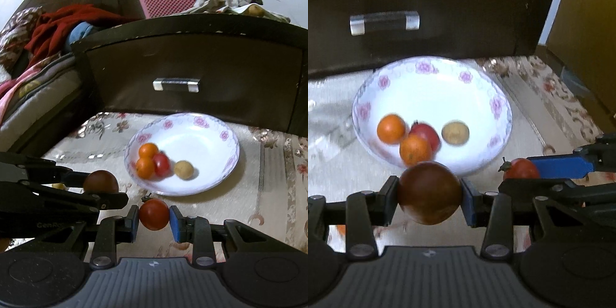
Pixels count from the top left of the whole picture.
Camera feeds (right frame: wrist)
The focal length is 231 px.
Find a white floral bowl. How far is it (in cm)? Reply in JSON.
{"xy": [458, 90], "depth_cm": 30.6}
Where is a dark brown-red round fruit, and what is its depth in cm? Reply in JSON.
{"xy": [429, 192], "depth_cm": 12.0}
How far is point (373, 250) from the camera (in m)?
0.062
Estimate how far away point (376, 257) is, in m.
0.060
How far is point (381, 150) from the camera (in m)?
0.225
